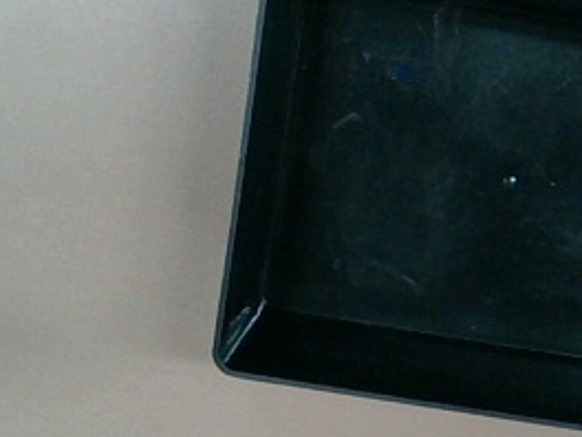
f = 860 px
(1) How far back from the lens is the surface at x=65, y=301?
a. 36cm b. 60cm c. 22cm
Solution: b. 60cm
(2) The surface at x=65, y=301 from the surface at x=386, y=20, distance?
a. 78cm b. 47cm c. 29cm d. 128cm
Solution: c. 29cm
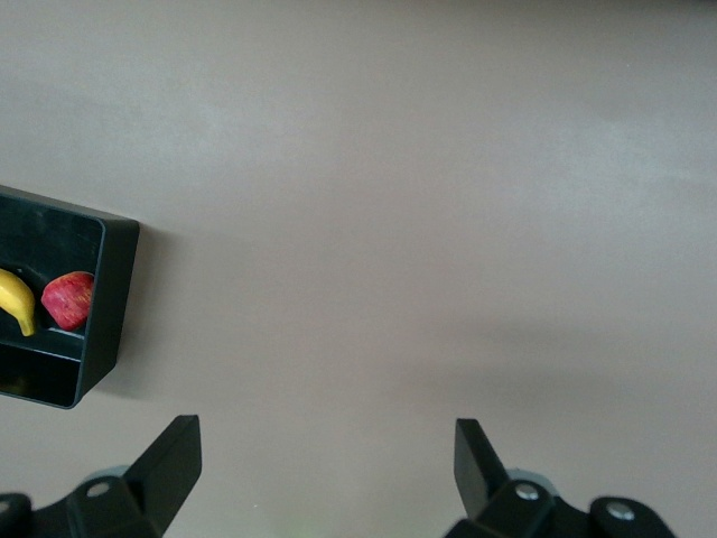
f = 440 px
(3) How far back from the lens is the surface at x=65, y=221?
a. 58cm b. 108cm c. 201cm
Solution: a. 58cm
(4) The surface at x=174, y=469 from the surface at x=374, y=187, distance?
a. 49cm b. 10cm c. 107cm d. 23cm
Solution: a. 49cm
